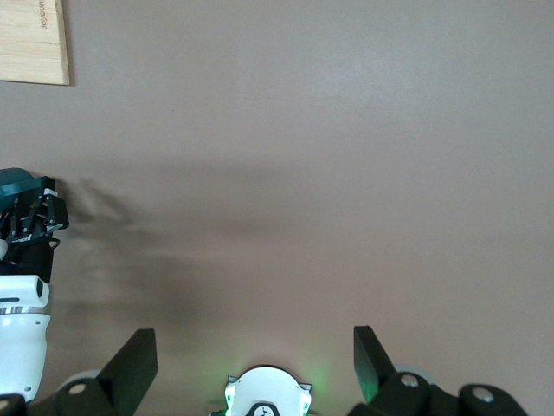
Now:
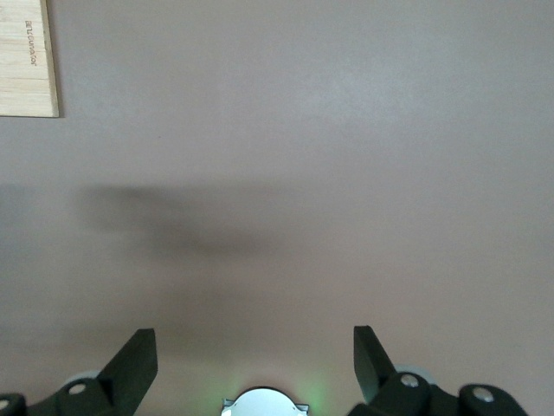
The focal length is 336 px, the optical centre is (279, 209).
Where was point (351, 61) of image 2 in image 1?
[376, 39]
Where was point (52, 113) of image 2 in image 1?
[62, 81]
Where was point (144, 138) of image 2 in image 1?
[157, 110]
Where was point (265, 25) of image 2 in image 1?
out of view
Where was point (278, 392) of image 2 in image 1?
[282, 370]
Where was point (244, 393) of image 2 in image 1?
[248, 371]
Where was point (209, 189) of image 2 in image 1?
[222, 166]
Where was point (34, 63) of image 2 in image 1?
[44, 26]
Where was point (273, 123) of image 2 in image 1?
[291, 101]
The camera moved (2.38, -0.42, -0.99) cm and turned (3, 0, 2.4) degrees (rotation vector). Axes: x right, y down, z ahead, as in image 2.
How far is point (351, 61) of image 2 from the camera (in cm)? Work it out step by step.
Same point in image 1: (376, 39)
Lens distortion: small
Without the rotation = (376, 39) rotated by (-3, 0, -2.4) degrees = (367, 57)
Parallax in x = 367 - 351 = 16 px
Pixels from centre = 367 - 279 = 88 px
Depth = (focal length * move right - pixels from centre * move ahead) / parallax = (336 * 2.38 - 88 * (-0.99)) / 16 = (799.68 - (-87.12)) / 16 = 886.8 / 16 = 55.4 cm
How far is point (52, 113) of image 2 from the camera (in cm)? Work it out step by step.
Same point in image 1: (62, 81)
Lens distortion: small
Without the rotation = (62, 81) rotated by (-3, 0, -2.4) degrees = (61, 110)
Parallax in x = 61 - 52 = 9 px, too small to triangulate
Depth ~ 59.2 cm
